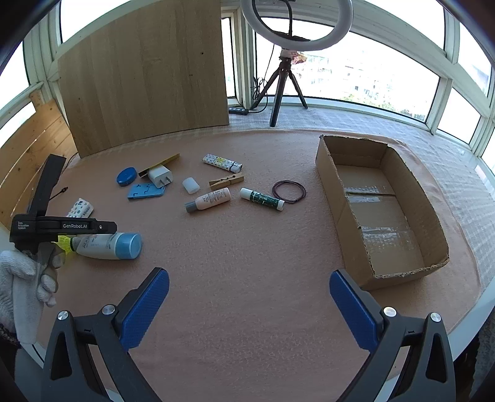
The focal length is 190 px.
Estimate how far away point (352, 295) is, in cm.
7.5
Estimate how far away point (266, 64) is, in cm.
43.7
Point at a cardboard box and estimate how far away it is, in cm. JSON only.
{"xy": [389, 229], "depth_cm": 24.6}
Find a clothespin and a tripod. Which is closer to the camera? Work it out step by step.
Clothespin: pixel (215, 185), depth ≈ 30.9 cm
Tripod: pixel (282, 71), depth ≈ 38.1 cm
Comparison: 30.9 < 38.1
Answer: clothespin
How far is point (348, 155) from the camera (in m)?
0.321
